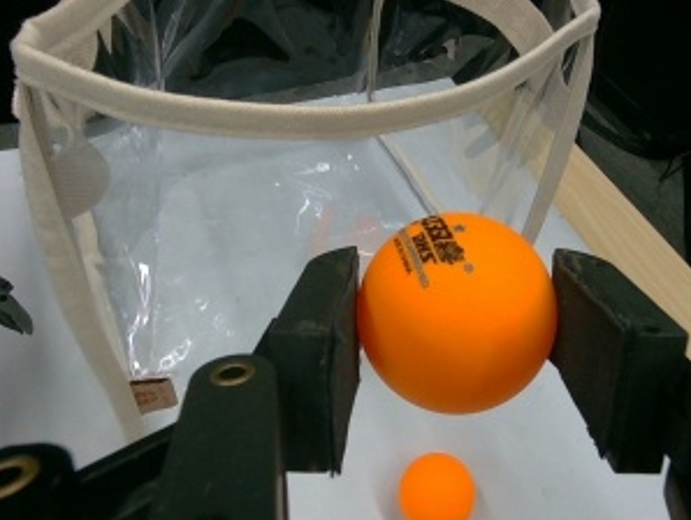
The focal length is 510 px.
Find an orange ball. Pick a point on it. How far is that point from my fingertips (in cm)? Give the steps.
Where the fingertips would meet: pixel (454, 288), depth ≈ 11.2 cm
Orange ball: pixel (437, 488), depth ≈ 25.0 cm
Ahead = object depth − fingertip depth = 25.0 − 11.2 = 13.8 cm
Right of the fingertips ≈ 0.3 cm
Down from the fingertips ≈ 10.7 cm
Total distance = √(ahead² + right² + down²) = √(13.8² + 0.3² + 10.7²) = 17.5 cm
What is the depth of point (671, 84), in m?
1.451
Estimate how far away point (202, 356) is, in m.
0.308
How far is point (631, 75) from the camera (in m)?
1.532
